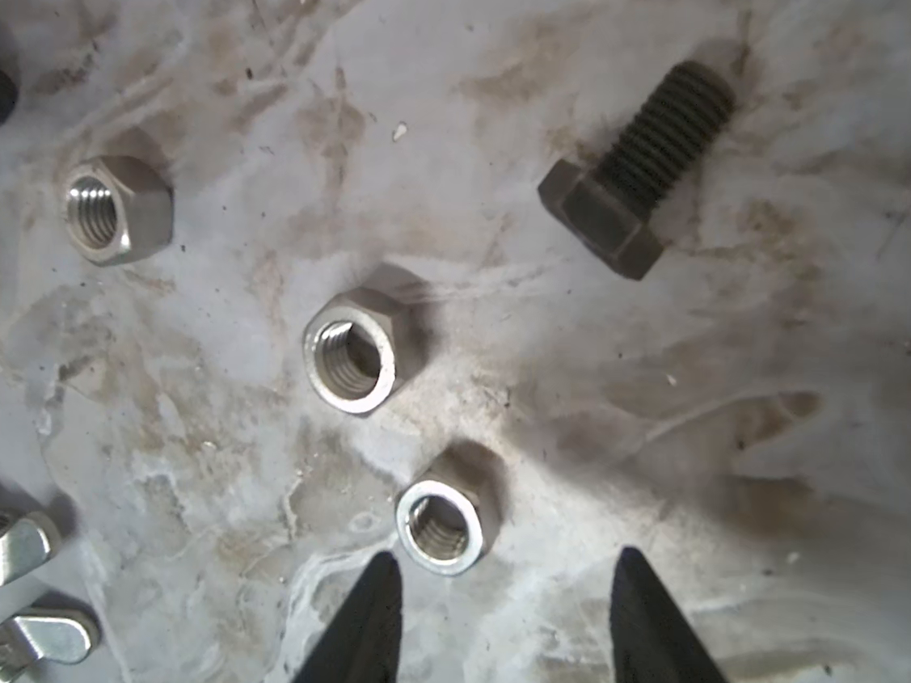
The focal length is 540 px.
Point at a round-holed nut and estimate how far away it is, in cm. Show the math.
Pixel: (117, 204)
Endpoints: (63, 210), (172, 210)
Span in pixels = 172 − 63 = 109 px
Real span ≈ 2.7 cm
Depth = focal length × real span / span in pixels = 540 × 2.7 / 109 = 13.4 cm
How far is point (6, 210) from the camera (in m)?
0.163
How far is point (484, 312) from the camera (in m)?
0.121
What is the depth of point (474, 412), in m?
0.125
